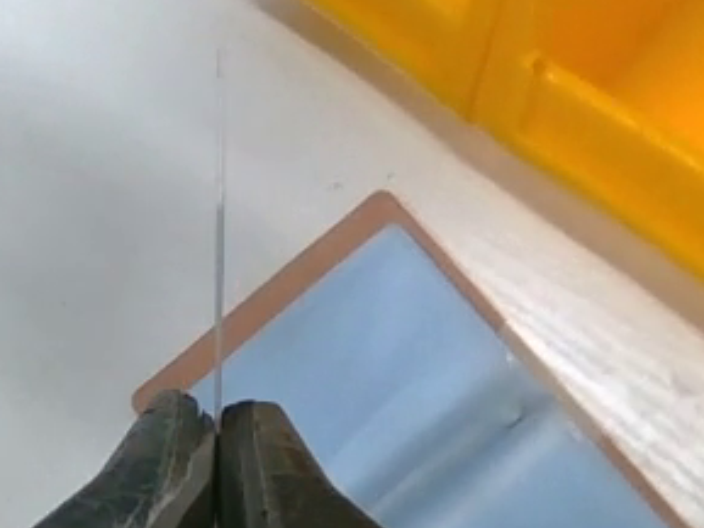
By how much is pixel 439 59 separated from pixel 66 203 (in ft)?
0.496

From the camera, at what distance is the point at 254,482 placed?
106mm

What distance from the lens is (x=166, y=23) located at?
0.388m

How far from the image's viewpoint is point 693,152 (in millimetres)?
253

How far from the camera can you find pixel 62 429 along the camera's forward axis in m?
0.334

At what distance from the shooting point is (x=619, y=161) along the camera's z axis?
0.265 m

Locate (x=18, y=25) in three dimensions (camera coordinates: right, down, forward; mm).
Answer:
(-135, -97, 415)

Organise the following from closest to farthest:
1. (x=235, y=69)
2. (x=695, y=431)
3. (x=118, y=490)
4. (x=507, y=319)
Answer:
(x=118, y=490), (x=695, y=431), (x=507, y=319), (x=235, y=69)

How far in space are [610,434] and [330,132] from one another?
132mm

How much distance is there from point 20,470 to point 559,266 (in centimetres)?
18.1

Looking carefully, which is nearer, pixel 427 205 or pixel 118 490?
pixel 118 490

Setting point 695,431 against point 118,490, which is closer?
point 118,490

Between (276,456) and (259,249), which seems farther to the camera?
(259,249)

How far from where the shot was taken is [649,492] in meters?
0.271

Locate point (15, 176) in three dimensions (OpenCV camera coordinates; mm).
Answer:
(-126, -33, 384)

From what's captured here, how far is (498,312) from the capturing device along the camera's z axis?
30.3 centimetres

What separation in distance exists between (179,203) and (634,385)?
0.159m

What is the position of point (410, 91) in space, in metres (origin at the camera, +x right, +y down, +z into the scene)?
(0.018, -0.055, 0.341)

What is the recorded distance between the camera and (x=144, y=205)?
359mm

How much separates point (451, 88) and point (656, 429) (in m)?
0.105

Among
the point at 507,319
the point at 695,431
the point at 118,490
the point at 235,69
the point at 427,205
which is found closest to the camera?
the point at 118,490

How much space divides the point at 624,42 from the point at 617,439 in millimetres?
108

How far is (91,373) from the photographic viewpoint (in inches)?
13.33
